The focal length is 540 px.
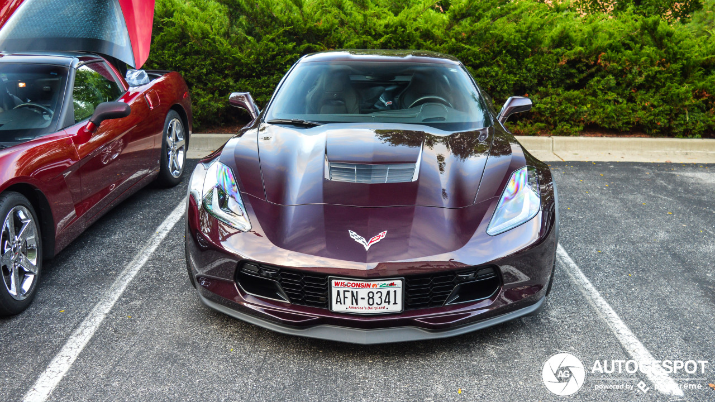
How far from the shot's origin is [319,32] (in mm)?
7160

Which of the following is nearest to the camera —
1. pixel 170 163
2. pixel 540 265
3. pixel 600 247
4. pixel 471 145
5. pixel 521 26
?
pixel 540 265

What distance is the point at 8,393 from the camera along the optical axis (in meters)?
2.38

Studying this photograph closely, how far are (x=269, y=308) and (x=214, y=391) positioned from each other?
1.41 ft

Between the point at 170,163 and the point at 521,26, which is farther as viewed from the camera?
the point at 521,26

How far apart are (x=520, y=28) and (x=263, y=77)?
344 cm

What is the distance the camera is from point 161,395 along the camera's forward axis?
236 centimetres

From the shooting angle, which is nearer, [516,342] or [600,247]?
[516,342]

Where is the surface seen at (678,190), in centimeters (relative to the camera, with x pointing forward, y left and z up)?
(556, -330, 11)

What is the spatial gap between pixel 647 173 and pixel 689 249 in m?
2.40

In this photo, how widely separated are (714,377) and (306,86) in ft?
9.81

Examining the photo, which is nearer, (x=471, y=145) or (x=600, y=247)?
(x=471, y=145)

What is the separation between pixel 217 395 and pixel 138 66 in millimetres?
4088

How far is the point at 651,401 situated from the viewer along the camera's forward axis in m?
2.37

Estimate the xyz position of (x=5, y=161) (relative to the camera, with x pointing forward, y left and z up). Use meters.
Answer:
(2.94, 1.91, 0.22)

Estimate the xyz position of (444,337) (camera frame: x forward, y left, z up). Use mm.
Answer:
(2529, -408, -638)

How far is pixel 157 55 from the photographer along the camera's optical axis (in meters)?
7.05

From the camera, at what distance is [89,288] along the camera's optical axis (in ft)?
10.9

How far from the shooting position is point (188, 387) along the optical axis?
242cm

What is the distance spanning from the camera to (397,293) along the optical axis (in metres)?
2.44

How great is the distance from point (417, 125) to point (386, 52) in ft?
3.66

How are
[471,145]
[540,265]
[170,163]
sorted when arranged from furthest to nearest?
[170,163] > [471,145] > [540,265]

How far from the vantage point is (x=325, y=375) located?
8.27ft
